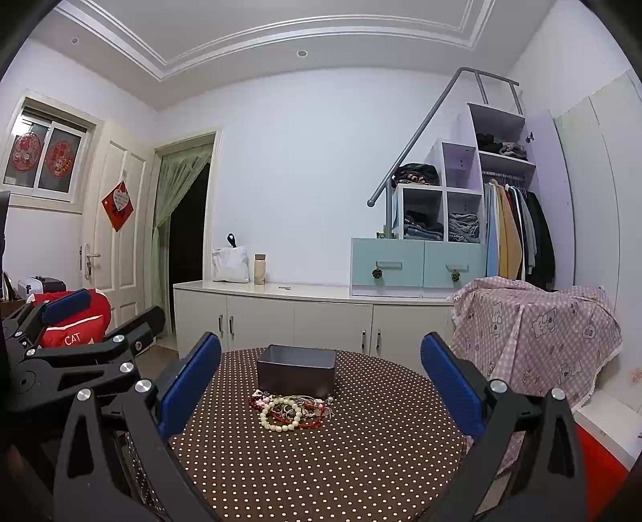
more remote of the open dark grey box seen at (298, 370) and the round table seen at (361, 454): the open dark grey box
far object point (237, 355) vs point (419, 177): point (419, 177)
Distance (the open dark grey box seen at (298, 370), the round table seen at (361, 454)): 0.19 m
